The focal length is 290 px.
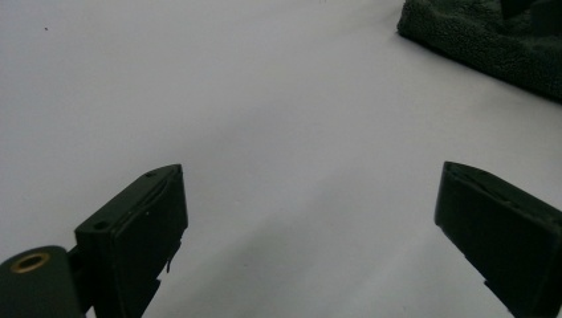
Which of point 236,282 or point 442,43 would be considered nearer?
point 236,282

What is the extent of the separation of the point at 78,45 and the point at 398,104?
0.797ft

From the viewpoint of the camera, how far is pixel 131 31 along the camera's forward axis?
0.234 m

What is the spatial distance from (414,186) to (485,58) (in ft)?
0.453

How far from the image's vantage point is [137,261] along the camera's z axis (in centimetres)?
6.7

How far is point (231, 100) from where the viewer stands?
192mm

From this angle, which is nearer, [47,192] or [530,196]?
[530,196]

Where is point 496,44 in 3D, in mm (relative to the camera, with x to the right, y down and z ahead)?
(160, -85, 211)

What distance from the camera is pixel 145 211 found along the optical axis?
0.070 meters

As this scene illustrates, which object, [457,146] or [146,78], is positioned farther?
[146,78]

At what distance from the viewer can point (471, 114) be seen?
0.643 feet

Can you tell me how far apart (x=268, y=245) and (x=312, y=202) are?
33mm

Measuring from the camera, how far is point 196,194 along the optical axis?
15.0 centimetres

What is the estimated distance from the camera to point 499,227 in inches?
2.73

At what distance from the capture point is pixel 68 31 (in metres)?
0.230

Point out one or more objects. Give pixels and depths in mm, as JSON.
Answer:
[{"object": "cloth", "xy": [491, 40], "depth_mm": 211}]

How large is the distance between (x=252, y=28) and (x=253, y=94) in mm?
83

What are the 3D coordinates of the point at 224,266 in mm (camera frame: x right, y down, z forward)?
(-25, 49, 129)
